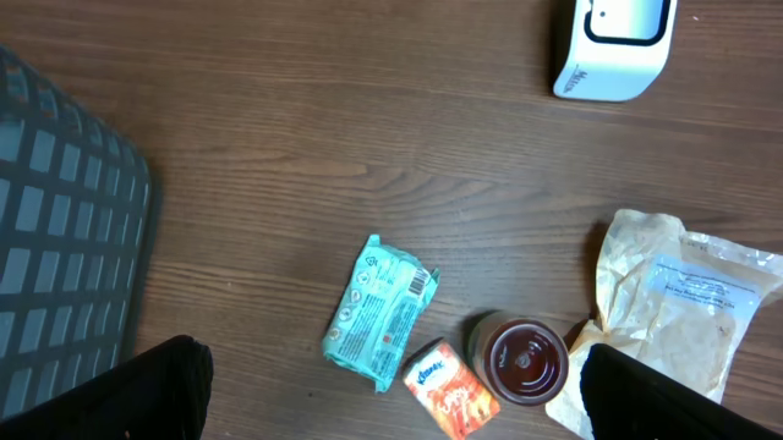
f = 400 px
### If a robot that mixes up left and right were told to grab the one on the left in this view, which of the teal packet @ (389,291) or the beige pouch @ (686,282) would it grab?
the beige pouch

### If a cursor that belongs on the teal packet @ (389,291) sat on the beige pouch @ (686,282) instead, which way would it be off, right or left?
right

